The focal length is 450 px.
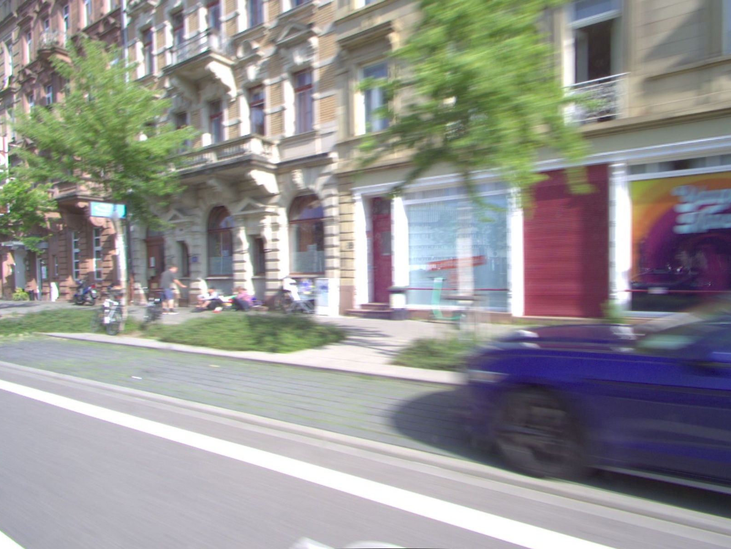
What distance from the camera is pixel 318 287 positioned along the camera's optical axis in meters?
14.2

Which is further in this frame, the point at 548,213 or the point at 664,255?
the point at 548,213

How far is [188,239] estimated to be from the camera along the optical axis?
1850 centimetres

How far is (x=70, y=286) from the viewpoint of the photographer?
25.3 meters

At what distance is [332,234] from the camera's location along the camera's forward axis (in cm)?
1432

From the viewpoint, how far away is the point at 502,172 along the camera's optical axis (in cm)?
599

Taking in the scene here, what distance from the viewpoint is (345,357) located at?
7.59m

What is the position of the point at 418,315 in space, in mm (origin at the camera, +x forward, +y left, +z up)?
(12340, -1477, -1086)

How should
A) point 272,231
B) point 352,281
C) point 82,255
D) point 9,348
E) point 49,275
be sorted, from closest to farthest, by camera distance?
1. point 9,348
2. point 352,281
3. point 272,231
4. point 82,255
5. point 49,275

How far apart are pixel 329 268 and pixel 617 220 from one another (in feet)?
27.2

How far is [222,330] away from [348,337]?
2.62m

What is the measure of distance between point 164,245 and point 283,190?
957 centimetres

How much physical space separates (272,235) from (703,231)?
12.4 m

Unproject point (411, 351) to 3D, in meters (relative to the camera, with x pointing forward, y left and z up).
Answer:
(7.37, -0.78, -1.23)

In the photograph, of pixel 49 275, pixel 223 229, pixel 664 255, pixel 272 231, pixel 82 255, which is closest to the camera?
pixel 664 255

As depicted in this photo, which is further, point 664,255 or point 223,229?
point 223,229

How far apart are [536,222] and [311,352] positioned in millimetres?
6339

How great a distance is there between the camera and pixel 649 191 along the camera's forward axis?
9457 millimetres

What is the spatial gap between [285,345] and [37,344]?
666cm

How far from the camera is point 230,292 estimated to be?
1769 centimetres

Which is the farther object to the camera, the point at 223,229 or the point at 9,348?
the point at 223,229

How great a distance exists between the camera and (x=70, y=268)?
83.0 feet

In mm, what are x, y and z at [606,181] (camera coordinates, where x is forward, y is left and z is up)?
(9874, -5454, 2014)
